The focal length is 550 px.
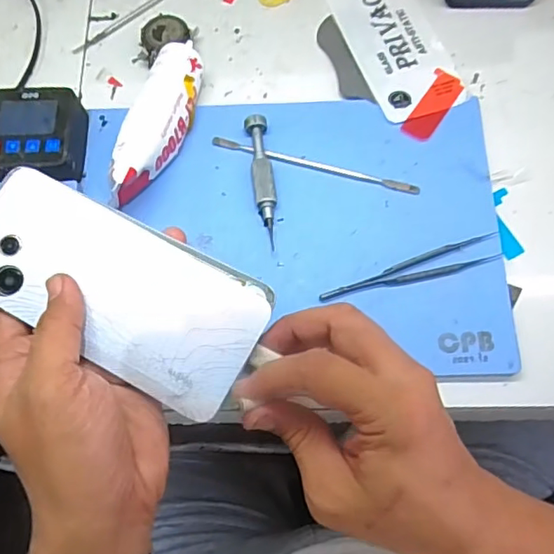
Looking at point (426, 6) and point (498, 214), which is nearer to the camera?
point (498, 214)

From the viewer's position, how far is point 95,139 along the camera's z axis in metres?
0.44

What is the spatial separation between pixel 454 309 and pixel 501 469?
0.23 m

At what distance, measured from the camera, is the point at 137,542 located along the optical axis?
0.27 m

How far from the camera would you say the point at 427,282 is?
38.4 cm

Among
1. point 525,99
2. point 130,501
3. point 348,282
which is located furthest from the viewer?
point 525,99

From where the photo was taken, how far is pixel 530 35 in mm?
463

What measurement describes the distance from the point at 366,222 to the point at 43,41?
32.0cm

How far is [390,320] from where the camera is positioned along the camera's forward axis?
38.0 centimetres

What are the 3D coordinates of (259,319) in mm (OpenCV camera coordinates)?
(-9, 23, 295)

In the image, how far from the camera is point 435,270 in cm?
38.6

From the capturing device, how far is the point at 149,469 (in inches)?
10.78

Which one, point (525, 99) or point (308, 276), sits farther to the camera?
point (525, 99)

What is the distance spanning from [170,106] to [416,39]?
0.22 m

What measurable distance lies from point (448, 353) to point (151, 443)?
0.670ft

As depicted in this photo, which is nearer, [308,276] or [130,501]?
[130,501]

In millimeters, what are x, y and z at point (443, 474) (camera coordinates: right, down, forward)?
(77, 91, 254)

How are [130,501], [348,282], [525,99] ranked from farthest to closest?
[525,99], [348,282], [130,501]

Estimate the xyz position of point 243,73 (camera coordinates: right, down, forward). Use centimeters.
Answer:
(-2.8, -17.1, 46.2)

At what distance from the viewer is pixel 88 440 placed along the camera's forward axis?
0.24 metres

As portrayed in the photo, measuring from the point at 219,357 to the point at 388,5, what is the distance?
359 millimetres

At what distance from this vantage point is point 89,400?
0.25 metres
